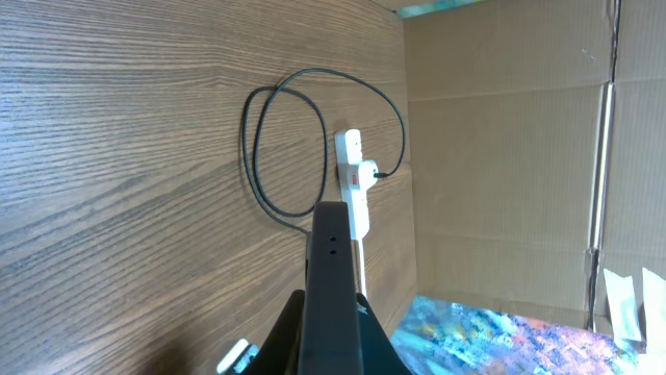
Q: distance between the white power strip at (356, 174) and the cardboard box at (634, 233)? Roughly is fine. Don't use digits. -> Six hundred fifty-five millimetres.
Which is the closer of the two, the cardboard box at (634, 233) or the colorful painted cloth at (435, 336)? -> The cardboard box.
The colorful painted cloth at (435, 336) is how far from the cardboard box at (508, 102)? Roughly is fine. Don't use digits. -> Seven hundred thirty-three millimetres.
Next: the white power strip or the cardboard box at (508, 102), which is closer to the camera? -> The white power strip.
